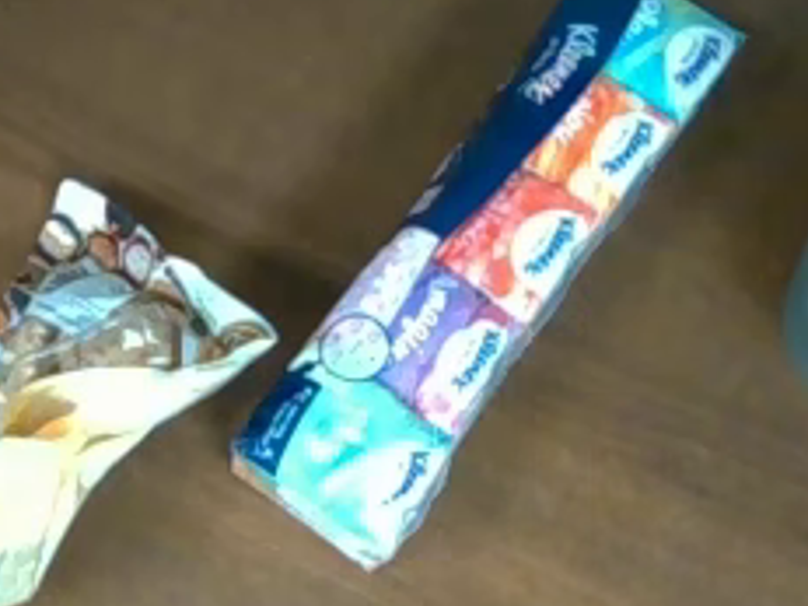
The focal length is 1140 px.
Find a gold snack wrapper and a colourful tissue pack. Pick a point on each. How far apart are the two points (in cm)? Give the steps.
Gold snack wrapper: at (120, 338), depth: about 43.2 cm
Colourful tissue pack: at (351, 436), depth: about 41.9 cm
Offset in the image plane: about 9.4 cm
Depth offset = 43.2 - 41.9 = 1.3 cm
Distance = sqrt(offset in the image plane^2 + depth offset^2) = sqrt(9.4^2 + 1.3^2) = 9.5 cm
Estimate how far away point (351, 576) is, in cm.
47.0
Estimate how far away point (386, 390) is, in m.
0.424
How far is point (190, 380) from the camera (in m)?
0.432
